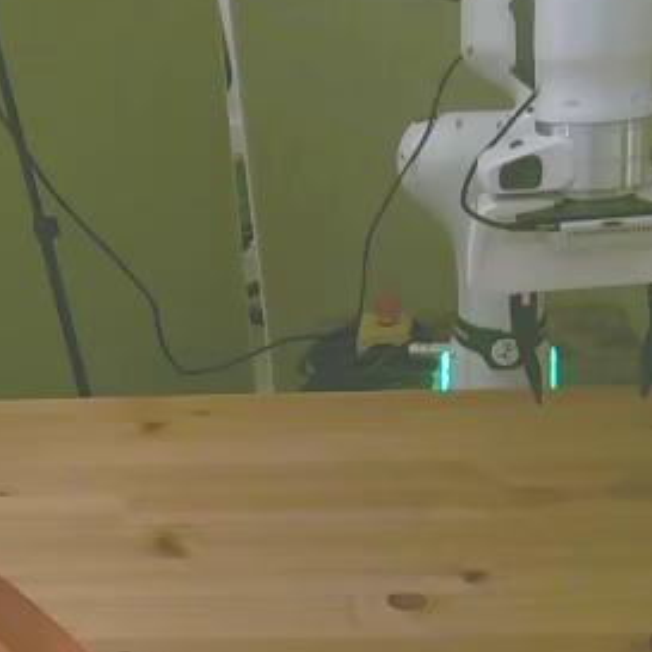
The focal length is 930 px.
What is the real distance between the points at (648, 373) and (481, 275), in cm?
16.1
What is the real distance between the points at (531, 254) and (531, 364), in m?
0.092
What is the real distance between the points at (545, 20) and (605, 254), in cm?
16.9
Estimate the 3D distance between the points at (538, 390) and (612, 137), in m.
0.207
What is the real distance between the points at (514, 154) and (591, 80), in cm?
7.6
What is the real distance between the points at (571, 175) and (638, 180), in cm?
4.8
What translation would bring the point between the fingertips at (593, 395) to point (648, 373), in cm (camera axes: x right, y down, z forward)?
3.8, -1.6, -2.3
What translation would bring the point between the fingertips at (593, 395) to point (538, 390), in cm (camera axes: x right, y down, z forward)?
-4.8, -0.3, -1.2
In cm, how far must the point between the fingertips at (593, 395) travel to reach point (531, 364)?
6.4
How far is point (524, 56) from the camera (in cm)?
67.7
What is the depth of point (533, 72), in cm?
67.9
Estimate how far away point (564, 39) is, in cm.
61.6
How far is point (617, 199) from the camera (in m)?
0.668
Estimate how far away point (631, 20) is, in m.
0.602
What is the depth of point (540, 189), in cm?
66.2
